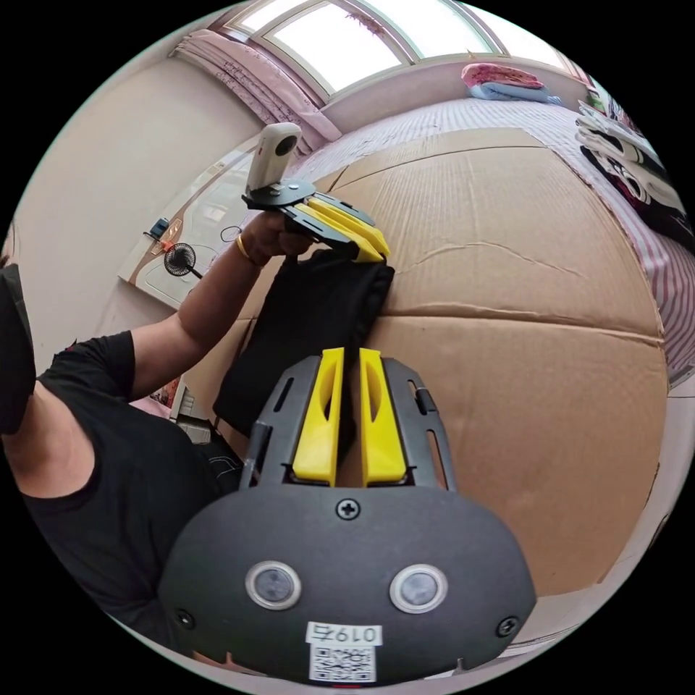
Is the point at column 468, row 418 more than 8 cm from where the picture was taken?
yes
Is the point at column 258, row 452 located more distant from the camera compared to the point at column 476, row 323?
no
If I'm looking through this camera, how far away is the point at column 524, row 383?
12.5 cm
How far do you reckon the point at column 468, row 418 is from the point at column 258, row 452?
15.0 cm
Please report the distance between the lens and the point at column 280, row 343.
26.8 cm
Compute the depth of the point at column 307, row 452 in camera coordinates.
6.4 cm
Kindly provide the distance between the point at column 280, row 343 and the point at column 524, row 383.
27.6 cm
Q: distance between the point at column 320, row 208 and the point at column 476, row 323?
20.9 cm
